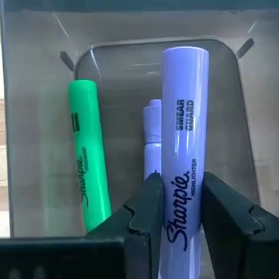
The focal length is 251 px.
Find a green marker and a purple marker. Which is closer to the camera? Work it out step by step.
Green marker: pixel (86, 147), depth ≈ 15.5 cm
Purple marker: pixel (183, 116), depth ≈ 8.9 cm
Depths: 8.9 < 15.5
Closer to the camera: purple marker
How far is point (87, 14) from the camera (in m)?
0.180
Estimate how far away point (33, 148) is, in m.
0.167
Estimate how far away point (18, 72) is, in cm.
17.2
